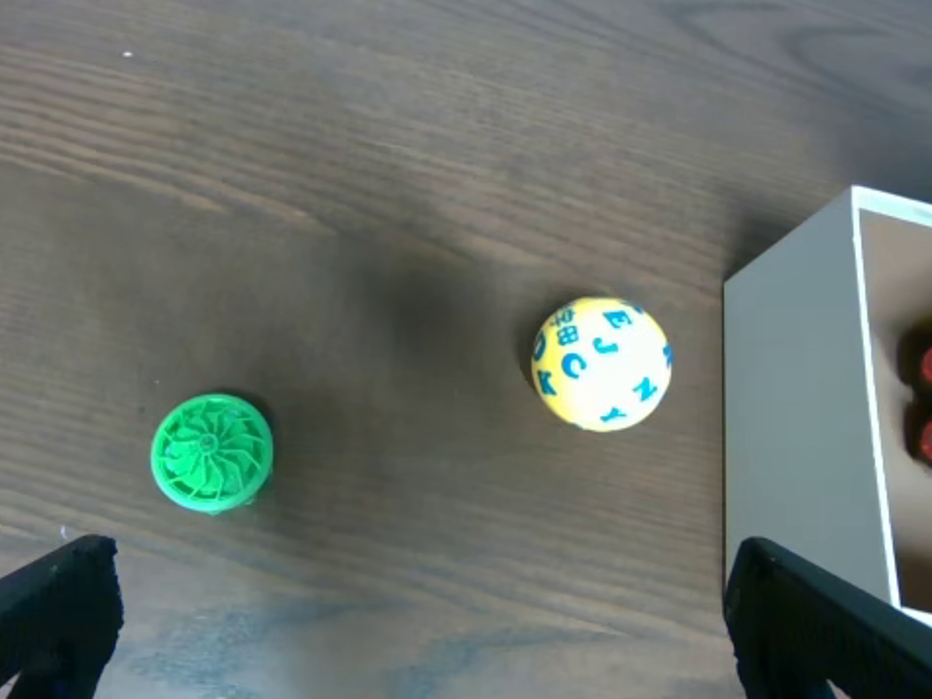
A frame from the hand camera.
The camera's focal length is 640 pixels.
L/R offset from the gripper to the green round toy = 9 centimeters left
claw tip to the yellow ball distance = 21 centimeters
forward reach from the jaw tips to the green round toy = 16 centimeters
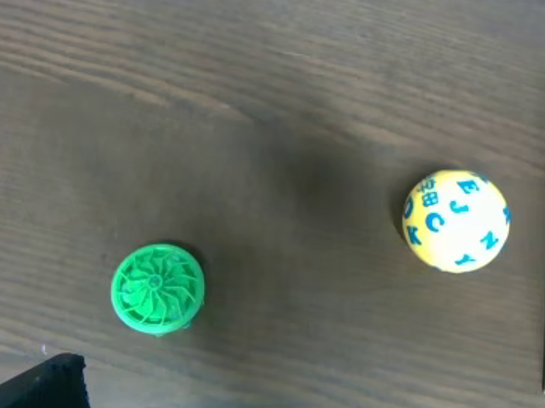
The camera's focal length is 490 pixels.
L/R offset from the gripper to the yellow ball = 8 centimeters right
claw tip to the green round toy distance = 20 centimeters
forward reach from the jaw tips to the yellow ball = 18 centimeters
